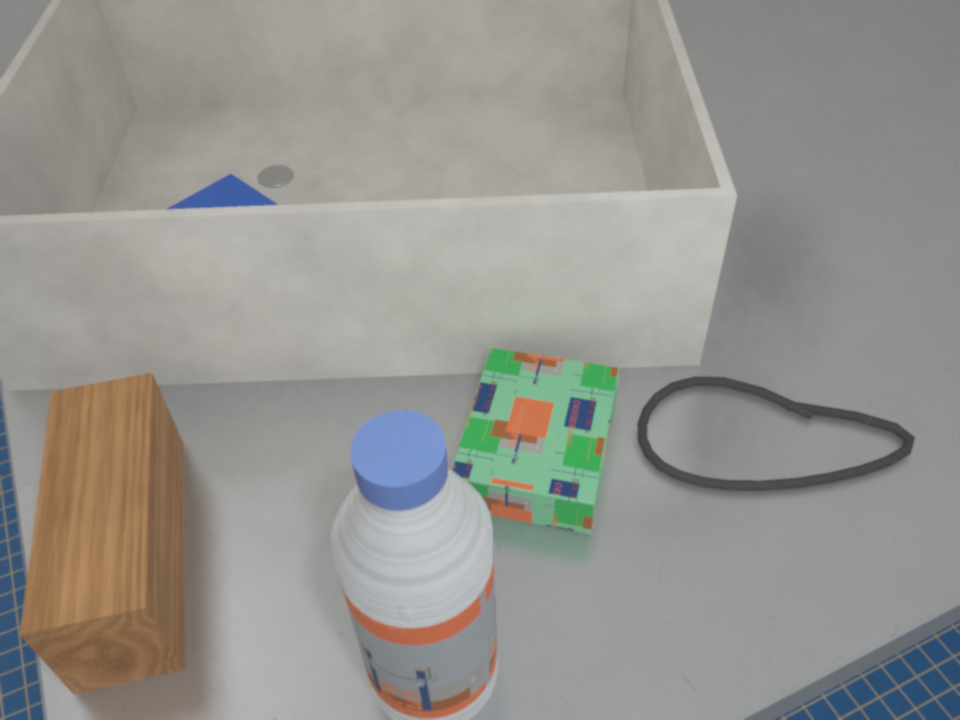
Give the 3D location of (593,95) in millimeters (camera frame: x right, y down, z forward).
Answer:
(90, -209, 709)

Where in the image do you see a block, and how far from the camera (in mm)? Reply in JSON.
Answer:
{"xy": [108, 538], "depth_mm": 382}

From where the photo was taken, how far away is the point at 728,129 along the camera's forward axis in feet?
2.221

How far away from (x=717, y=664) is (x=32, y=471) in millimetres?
362

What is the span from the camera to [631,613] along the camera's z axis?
1.358ft

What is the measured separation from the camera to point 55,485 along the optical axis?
402 millimetres

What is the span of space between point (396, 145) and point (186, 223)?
0.268m

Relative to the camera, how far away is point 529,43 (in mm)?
683

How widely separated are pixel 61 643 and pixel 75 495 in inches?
2.56

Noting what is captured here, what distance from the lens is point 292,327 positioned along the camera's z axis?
48.7cm

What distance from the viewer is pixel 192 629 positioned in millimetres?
415

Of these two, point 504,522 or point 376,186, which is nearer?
point 504,522

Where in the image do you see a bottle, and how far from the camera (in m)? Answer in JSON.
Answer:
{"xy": [417, 572], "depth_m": 0.293}

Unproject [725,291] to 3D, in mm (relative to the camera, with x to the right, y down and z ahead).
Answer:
(152, -43, 557)

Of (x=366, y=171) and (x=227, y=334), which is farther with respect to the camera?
(x=366, y=171)

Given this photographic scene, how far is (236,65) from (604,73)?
285 mm

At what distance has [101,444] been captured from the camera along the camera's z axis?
417mm

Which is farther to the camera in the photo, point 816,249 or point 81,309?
point 816,249

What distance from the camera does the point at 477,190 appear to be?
63.0 centimetres
